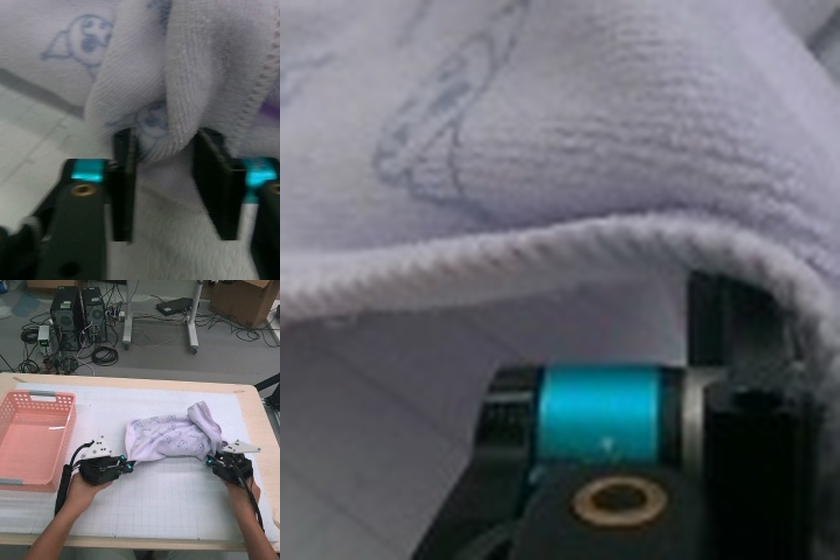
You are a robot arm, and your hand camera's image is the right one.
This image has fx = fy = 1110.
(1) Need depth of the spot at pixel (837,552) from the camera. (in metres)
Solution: 0.087
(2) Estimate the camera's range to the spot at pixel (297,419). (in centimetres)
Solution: 17.5
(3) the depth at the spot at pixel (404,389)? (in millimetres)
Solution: 181
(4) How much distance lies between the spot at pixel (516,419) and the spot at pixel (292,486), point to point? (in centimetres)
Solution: 9.2
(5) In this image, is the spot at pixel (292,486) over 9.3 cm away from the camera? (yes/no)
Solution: Yes
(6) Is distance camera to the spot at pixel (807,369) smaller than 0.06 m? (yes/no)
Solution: No
